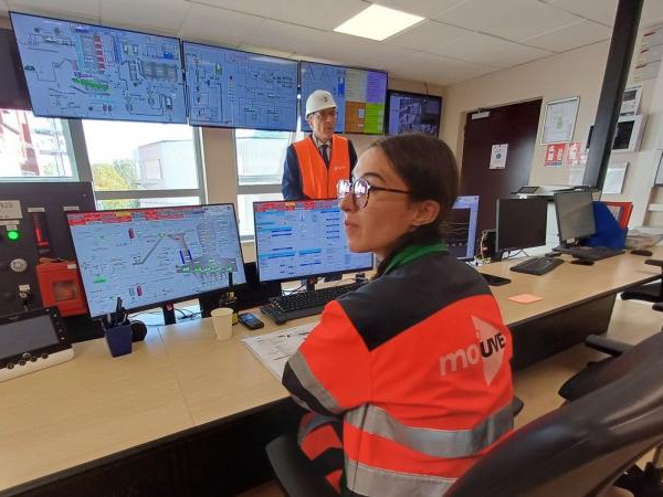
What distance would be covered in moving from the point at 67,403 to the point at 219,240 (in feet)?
2.25

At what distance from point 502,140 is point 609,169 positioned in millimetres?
1366

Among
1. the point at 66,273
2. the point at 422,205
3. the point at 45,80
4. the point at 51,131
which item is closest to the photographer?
the point at 422,205

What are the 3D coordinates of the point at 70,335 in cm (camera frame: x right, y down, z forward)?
(-90, 30, 107)

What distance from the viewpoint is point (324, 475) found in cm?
76

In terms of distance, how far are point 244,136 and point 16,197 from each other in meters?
3.12

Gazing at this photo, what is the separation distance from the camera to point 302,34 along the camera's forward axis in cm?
322

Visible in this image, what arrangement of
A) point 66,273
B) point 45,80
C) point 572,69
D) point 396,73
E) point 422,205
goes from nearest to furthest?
point 422,205 < point 66,273 < point 45,80 < point 572,69 < point 396,73

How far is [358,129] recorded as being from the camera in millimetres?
4247

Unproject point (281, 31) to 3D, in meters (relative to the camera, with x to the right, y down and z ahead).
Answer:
(-0.49, -2.10, 3.13)

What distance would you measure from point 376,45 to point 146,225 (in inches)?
134

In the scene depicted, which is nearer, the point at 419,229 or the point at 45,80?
the point at 419,229

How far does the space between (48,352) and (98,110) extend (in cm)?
258

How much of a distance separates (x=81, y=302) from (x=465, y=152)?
525 cm

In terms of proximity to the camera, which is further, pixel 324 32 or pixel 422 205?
pixel 324 32

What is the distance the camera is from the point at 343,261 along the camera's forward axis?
1.59 m

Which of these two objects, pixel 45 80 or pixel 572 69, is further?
pixel 572 69

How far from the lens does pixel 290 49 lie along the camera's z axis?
11.7 feet

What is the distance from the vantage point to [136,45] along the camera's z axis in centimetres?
276

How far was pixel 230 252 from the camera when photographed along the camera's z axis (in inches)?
52.1

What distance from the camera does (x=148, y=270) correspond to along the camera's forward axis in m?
1.12

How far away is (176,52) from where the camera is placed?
9.66 feet

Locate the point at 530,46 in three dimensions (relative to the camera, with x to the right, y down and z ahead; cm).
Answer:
(214, -218, 366)
